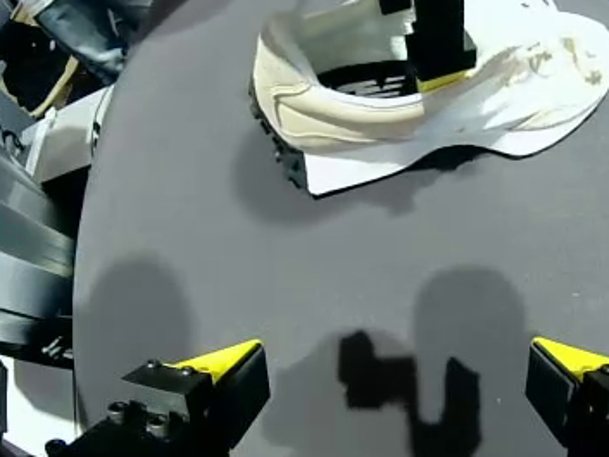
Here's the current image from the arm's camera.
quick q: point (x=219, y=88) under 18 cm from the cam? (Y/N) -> N.
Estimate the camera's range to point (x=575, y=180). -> 21.5 cm.
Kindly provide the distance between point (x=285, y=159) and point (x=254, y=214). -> 4.7 cm.
